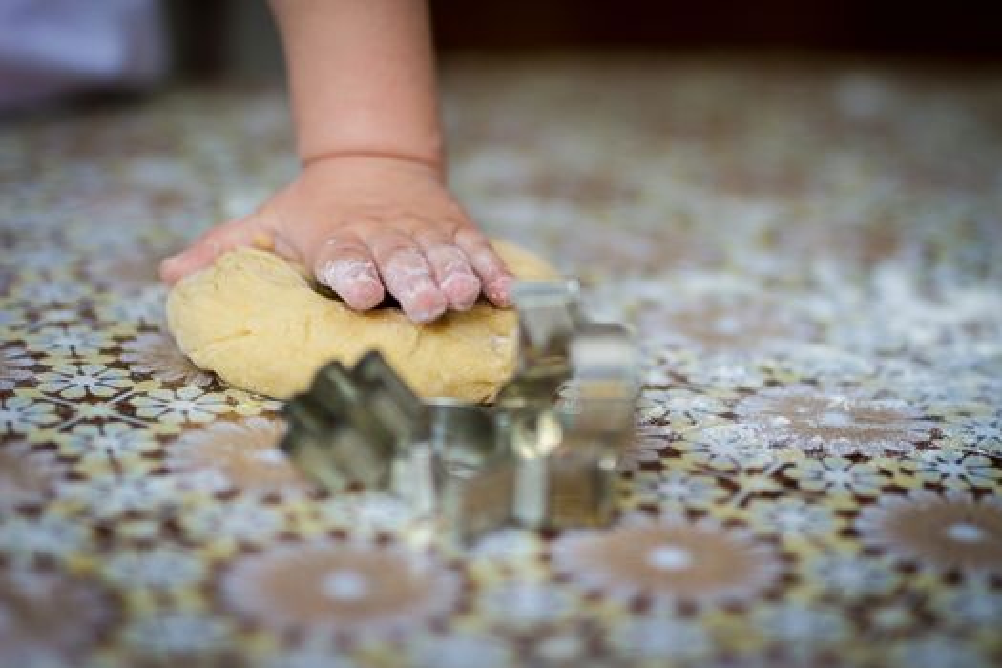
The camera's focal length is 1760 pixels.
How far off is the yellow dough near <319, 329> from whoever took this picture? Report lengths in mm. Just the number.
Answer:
496
